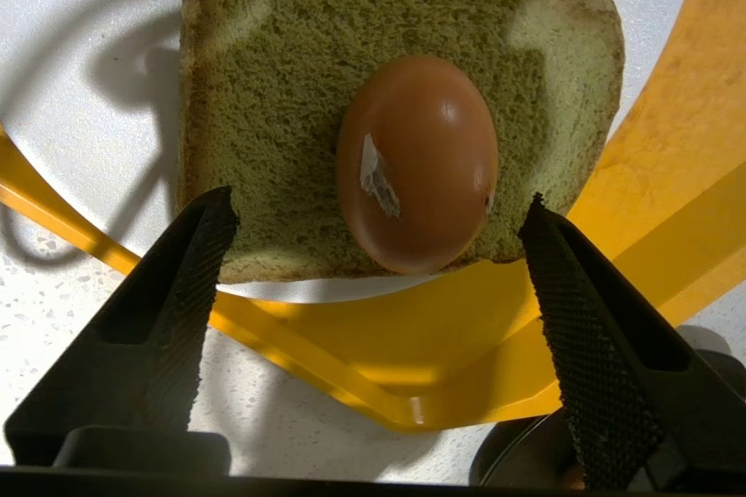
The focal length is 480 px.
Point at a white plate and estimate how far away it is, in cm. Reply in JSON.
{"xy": [40, 80], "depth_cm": 12.1}
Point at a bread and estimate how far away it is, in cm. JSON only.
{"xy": [271, 102], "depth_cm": 12.8}
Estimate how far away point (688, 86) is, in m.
0.192
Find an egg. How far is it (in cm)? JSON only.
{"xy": [416, 163], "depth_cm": 10.7}
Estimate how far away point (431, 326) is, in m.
0.234
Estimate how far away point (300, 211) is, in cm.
14.6
